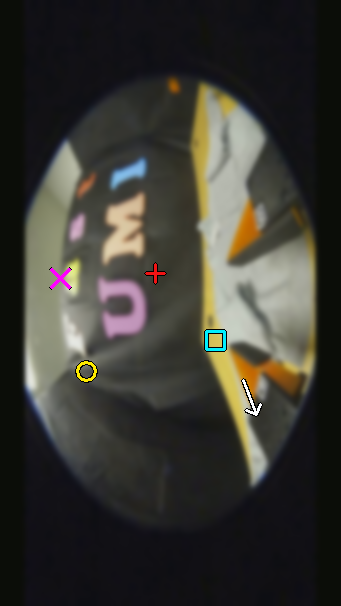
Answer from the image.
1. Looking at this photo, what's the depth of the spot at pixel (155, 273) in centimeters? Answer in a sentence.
That's 67.6 centimeters.
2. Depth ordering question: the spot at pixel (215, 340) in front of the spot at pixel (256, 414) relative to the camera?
nope
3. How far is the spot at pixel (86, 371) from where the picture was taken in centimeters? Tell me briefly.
75.1 centimeters, roughly.
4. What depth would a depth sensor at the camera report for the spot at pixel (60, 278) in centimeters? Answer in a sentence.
It's roughly 76.6 centimeters from the lens.
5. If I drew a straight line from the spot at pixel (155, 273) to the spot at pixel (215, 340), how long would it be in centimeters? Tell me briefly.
Roughly 41.2 centimeters in a straight line.
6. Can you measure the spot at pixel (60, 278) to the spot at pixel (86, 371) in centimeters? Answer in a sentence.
I'd say 66.5 centimeters.
